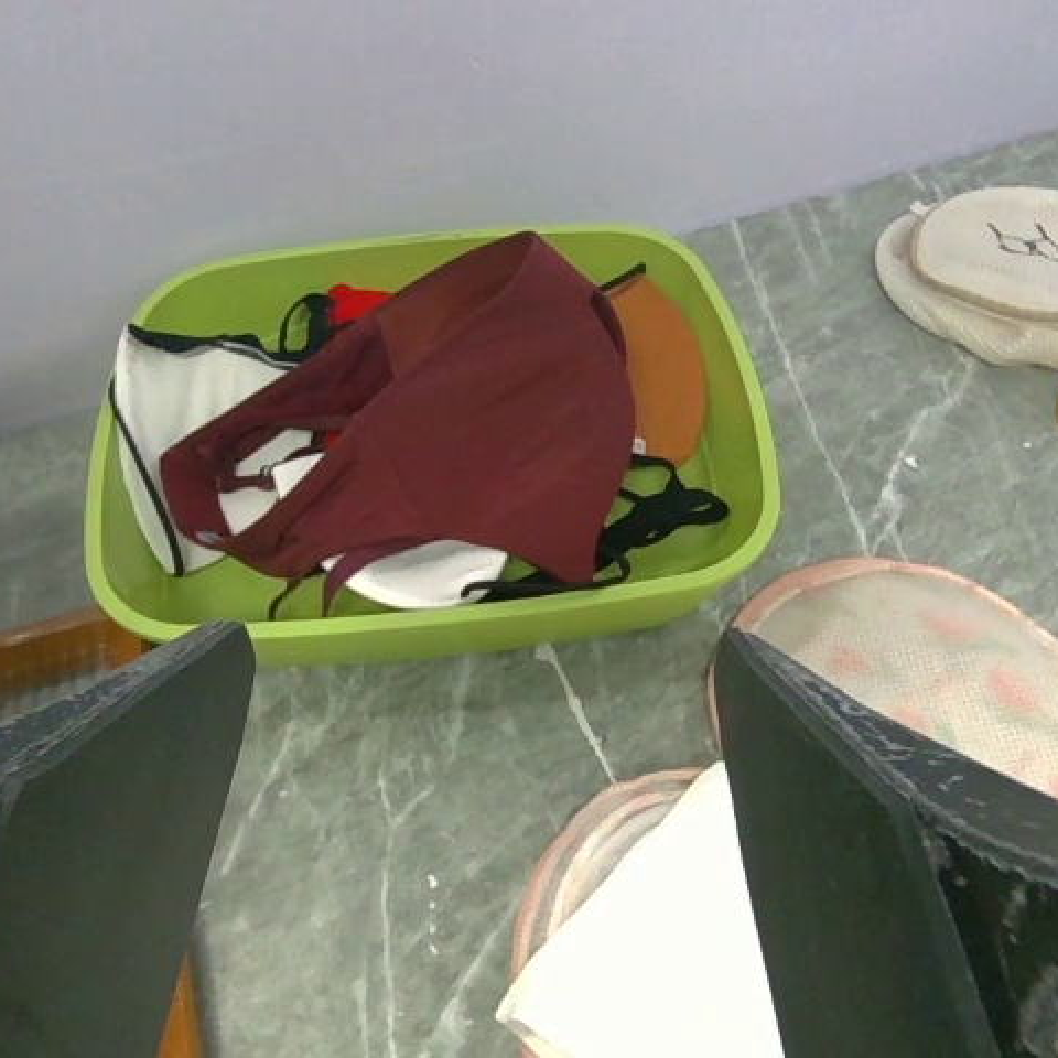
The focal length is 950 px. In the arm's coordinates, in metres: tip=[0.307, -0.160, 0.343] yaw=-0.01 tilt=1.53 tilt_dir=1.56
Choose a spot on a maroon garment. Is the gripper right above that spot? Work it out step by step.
Maroon garment: at (466, 386)
Where the gripper would land: (529, 1018)
Gap right in the image ≈ -0.032 m
Gap up in the image ≈ 0.288 m
Image right, in the arm's axes = (cos(yaw), sin(yaw)) = (cos(-0.01), sin(-0.01)) = (1.000, -0.010)
Image up, in the arm's axes = (-sin(yaw), cos(yaw)) = (0.010, 1.000)
Move = gap right * image right + gap up * image up = -0.032 * (1.000, -0.010) + 0.288 * (0.010, 1.000) = (-0.029, 0.288) m
New position = tip + move = (0.307, -0.160) + (-0.029, 0.288) = (0.278, 0.128) m
Length of the move = sqrt((-0.029)^2 + 0.288^2) = 0.289 m
Lined up (within 0.02 m)? 0.289 >= 0.02, so no
